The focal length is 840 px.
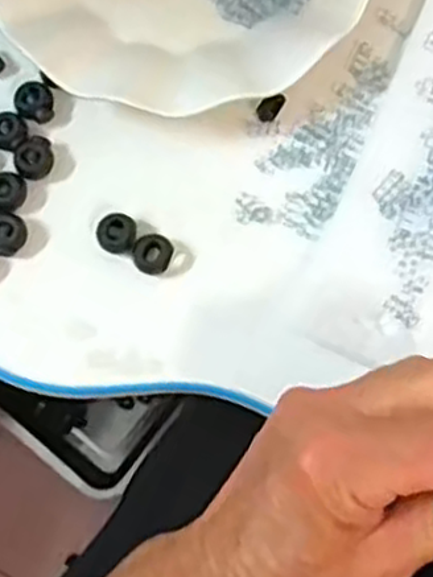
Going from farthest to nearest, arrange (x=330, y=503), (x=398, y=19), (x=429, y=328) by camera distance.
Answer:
(x=398, y=19) > (x=429, y=328) > (x=330, y=503)

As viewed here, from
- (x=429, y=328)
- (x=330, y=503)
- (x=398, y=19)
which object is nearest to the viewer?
(x=330, y=503)

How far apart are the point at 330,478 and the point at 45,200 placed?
18.6cm

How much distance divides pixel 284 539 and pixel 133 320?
0.411ft

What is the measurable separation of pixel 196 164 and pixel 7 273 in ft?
0.321

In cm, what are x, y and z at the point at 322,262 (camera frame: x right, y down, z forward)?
(4.6, -1.2, 37.1)

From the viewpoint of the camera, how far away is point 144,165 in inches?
15.05

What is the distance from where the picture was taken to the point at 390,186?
1.208ft

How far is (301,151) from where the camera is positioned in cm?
38.4

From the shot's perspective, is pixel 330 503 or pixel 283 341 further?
pixel 283 341

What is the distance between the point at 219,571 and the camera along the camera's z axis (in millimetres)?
292

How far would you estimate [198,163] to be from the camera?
0.382m

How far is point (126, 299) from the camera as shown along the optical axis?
0.372 metres

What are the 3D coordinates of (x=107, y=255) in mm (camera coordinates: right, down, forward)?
(-48, -15, 374)

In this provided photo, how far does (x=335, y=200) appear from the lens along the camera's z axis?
379 mm

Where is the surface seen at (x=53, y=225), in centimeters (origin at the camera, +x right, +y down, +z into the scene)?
(-7.4, -2.9, 37.9)

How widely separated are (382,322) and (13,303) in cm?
16.1

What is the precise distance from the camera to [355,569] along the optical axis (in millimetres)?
287

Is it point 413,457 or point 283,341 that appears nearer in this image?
point 413,457

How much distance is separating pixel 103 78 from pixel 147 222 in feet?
0.220

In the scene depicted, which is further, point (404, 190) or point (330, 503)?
point (404, 190)

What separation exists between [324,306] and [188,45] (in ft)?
0.443

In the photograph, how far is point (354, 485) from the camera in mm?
277
